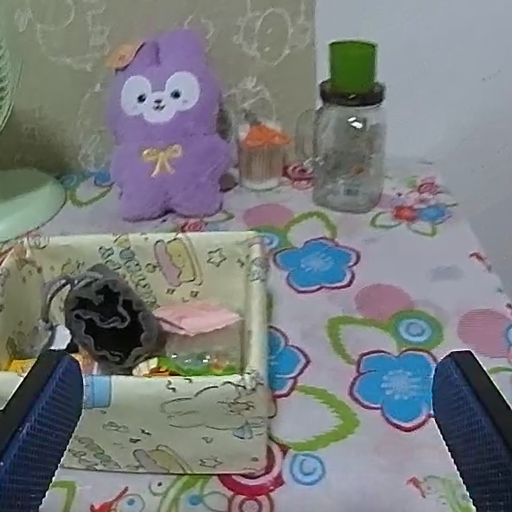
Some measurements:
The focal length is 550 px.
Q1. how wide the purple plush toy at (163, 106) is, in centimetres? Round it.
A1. 12

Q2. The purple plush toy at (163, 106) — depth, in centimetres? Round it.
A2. 61

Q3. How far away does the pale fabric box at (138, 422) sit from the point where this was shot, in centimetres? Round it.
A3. 30

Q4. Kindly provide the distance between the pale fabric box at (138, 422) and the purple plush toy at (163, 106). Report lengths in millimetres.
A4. 395

